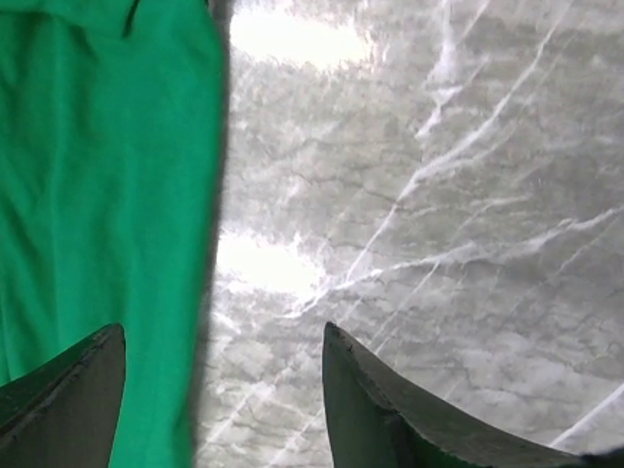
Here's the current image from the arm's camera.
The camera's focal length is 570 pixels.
[request] Robot, how far are your fingertips from the green cloth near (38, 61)?
[reply] 165 mm
